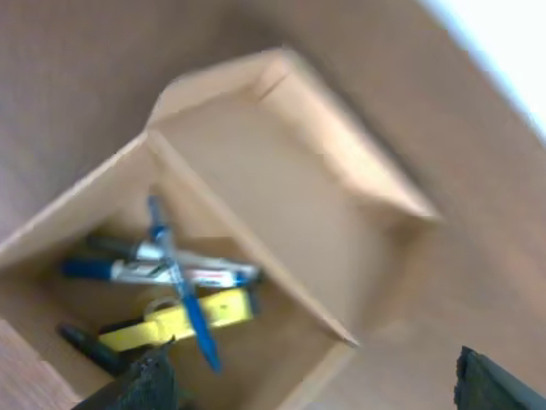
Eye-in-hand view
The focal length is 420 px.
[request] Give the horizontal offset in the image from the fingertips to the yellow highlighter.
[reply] 119 mm to the left to line up with the yellow highlighter.
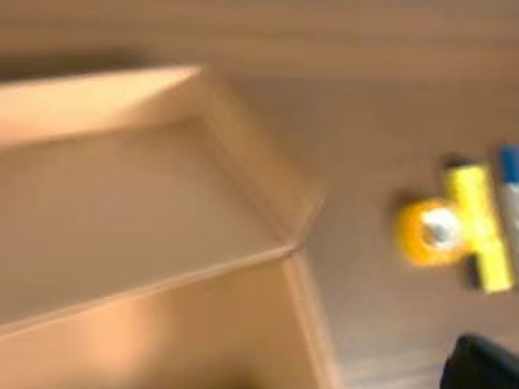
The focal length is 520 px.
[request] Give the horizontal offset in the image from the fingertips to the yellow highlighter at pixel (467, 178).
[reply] 236 mm to the right to line up with the yellow highlighter.
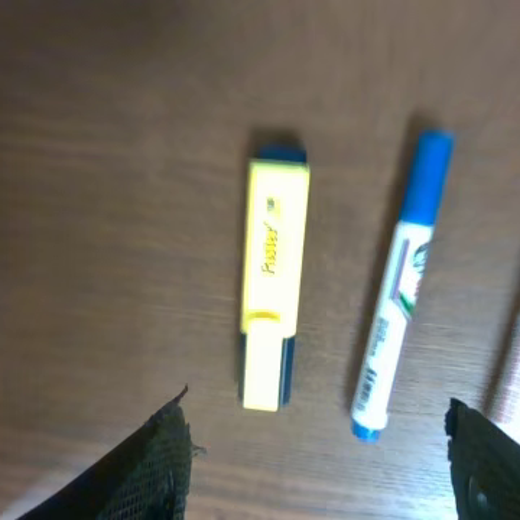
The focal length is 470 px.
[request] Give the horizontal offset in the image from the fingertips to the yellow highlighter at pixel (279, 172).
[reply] 19 mm to the left to line up with the yellow highlighter.
